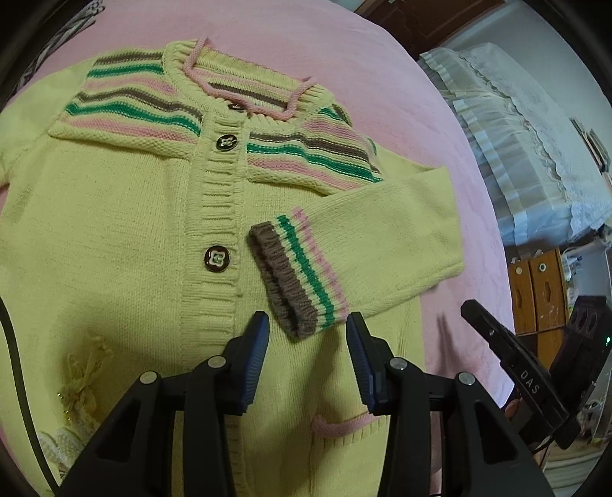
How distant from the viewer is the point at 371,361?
77mm

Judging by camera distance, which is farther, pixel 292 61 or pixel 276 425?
pixel 292 61

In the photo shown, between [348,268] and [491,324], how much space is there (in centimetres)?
13.3

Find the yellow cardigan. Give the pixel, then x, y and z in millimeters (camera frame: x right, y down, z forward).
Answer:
(115, 229), at (-88, -14, 82)

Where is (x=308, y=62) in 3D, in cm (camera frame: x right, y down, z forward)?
(0.5, -23.8, 21.0)

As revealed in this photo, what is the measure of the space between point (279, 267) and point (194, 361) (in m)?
0.061

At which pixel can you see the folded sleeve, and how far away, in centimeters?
(383,245), 15.4 centimeters

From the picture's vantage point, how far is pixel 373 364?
7.5 cm

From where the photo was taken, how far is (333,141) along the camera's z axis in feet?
0.513

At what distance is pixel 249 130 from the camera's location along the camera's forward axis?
132mm

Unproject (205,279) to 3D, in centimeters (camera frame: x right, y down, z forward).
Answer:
(-4.3, 0.9, 9.7)

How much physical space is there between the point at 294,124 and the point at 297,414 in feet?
0.618

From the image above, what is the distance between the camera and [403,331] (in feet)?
0.495

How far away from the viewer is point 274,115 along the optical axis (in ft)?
0.495

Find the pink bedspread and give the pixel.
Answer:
[344, 50]

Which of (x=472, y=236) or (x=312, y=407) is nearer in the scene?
(x=312, y=407)

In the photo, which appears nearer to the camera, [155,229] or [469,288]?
[155,229]

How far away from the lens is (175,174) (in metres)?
0.102

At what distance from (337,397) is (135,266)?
0.124 m

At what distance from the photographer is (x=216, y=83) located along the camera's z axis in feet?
0.442
